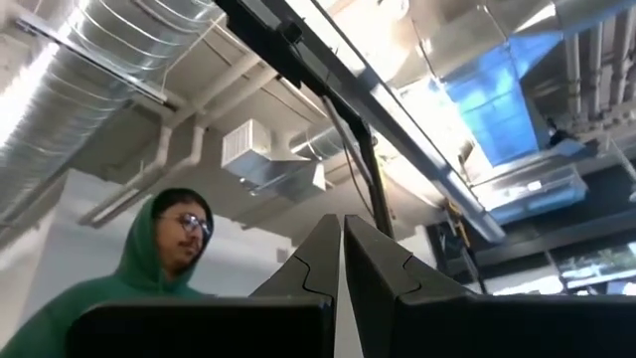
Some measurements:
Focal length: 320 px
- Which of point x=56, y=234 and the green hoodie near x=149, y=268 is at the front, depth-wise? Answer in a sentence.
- Of point x=56, y=234 and the green hoodie near x=149, y=268, the one in front from the camera's view is the green hoodie near x=149, y=268.
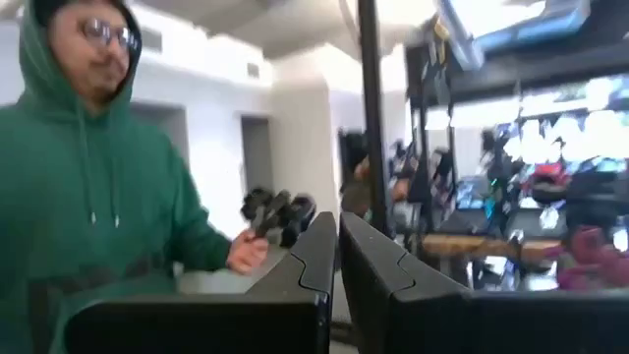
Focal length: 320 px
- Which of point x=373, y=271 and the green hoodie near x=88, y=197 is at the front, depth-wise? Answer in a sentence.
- Of point x=373, y=271 and the green hoodie near x=88, y=197, the one in front from the camera's view is point x=373, y=271.
